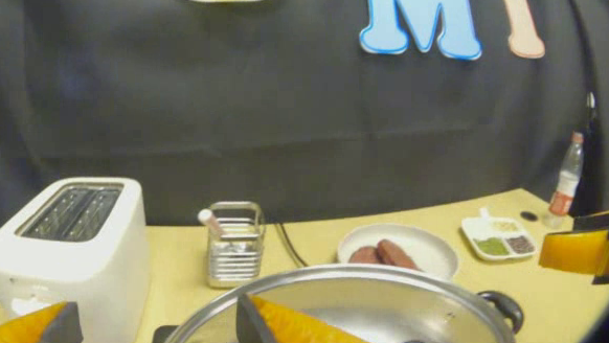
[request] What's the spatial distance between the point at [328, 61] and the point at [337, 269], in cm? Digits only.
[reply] 45.5
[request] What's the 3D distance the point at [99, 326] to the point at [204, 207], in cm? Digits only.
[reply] 40.8
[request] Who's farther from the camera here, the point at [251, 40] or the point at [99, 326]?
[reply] point at [251, 40]
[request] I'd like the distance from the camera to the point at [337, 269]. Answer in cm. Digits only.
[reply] 30.6
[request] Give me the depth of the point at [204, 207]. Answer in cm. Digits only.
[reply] 62.5
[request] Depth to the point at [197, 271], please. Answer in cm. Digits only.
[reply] 47.8
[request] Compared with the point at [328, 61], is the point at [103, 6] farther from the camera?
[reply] No.
